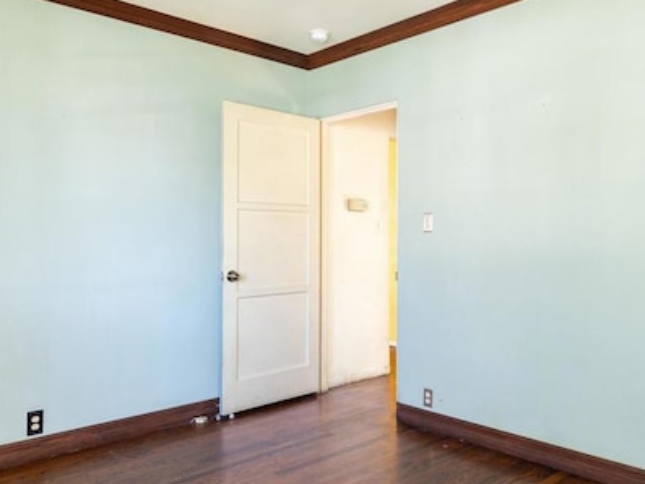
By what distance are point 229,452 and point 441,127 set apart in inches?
95.7

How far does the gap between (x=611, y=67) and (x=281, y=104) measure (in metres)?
2.53

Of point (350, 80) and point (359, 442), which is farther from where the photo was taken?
point (350, 80)

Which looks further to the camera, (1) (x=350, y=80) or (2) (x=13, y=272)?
(1) (x=350, y=80)

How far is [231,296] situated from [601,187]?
252 cm

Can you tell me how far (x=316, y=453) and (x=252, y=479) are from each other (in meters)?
0.45

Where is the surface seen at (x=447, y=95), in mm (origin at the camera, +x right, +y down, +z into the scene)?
(830, -969, 3446)

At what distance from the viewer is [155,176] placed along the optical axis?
371cm

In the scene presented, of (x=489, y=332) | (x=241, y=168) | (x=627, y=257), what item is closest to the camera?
(x=627, y=257)

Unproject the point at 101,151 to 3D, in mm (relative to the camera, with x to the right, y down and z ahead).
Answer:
(-1375, -569, 3503)

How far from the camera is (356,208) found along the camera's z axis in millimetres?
4747

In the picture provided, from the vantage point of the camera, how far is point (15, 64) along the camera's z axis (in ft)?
10.5

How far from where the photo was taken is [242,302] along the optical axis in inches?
155

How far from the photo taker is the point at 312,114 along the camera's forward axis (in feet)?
14.7

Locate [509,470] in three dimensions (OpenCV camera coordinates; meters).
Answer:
(1.03, 1.25, 2.85)

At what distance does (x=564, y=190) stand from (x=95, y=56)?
2.95 metres

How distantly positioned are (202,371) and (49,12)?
2477mm

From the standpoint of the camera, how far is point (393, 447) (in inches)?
128

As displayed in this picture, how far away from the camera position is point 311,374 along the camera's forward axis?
4.31 metres

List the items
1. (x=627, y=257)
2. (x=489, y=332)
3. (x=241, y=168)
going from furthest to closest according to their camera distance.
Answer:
(x=241, y=168), (x=489, y=332), (x=627, y=257)

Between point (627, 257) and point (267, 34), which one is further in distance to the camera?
point (267, 34)

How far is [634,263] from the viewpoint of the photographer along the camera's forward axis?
8.35 feet

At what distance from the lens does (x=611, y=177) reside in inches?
103
